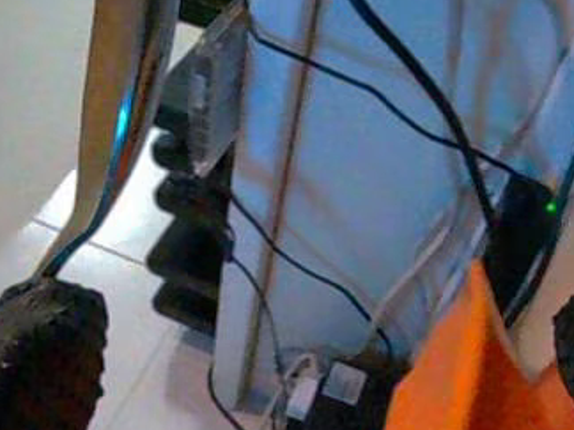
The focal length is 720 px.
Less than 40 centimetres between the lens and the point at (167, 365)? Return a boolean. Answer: false
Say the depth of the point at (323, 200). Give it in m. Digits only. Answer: 0.587
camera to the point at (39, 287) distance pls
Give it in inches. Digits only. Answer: 3.6
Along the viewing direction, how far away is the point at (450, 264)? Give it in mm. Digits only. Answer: 571
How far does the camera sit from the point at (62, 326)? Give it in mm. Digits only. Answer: 82
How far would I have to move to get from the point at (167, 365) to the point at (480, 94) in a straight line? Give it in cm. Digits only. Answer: 59.6
